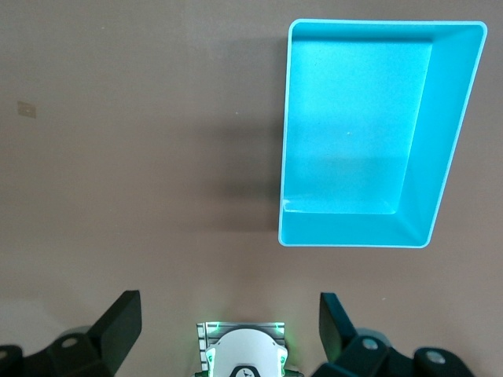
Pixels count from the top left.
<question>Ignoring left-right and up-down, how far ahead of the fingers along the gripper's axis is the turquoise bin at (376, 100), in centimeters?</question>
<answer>34.8 cm or so.</answer>
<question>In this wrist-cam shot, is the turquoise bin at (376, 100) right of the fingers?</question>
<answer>Yes</answer>
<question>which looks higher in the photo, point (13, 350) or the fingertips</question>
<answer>In the photo, the fingertips appear higher than point (13, 350).</answer>
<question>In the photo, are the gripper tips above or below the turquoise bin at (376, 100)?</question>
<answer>The gripper tips appear below the turquoise bin at (376, 100) in the photo.</answer>
